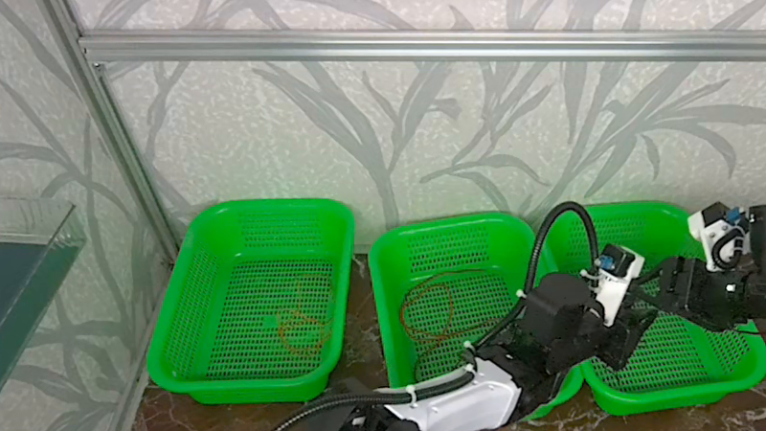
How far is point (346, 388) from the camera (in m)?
0.595
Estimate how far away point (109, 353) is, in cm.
108.0
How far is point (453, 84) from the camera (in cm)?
104.0
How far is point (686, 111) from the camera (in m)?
1.078
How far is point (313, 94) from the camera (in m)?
1.044
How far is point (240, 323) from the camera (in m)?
1.129
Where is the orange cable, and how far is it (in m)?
(298, 326), 1.128 m
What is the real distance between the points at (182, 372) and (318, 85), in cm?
46.6
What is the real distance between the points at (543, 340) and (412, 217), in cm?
54.1
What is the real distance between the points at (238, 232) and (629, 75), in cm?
68.2
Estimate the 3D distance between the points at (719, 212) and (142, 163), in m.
0.869
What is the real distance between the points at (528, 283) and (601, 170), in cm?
48.2
